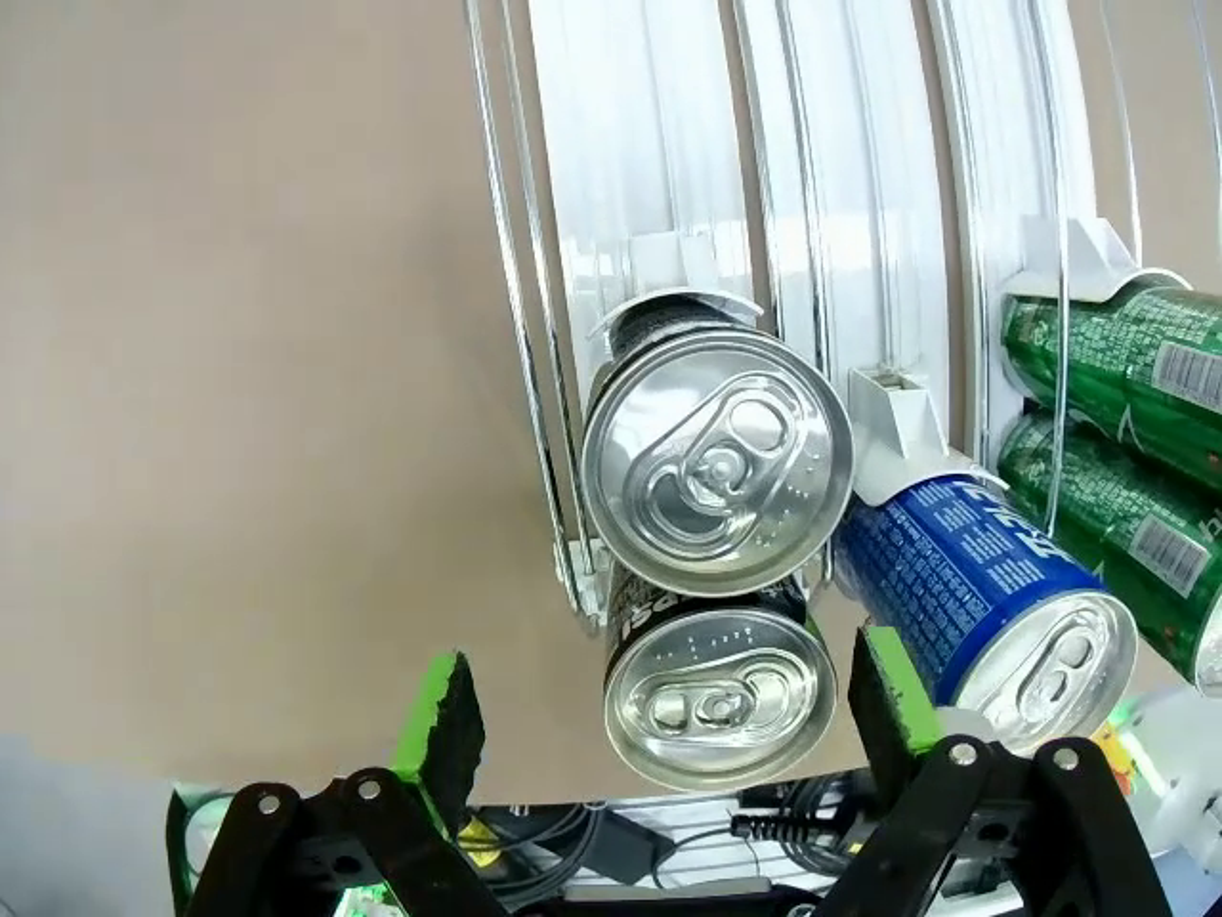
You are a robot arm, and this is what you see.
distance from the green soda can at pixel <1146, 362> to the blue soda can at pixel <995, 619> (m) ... 0.091
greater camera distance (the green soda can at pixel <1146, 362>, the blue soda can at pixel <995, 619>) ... green soda can
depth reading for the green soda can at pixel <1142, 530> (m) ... 0.154
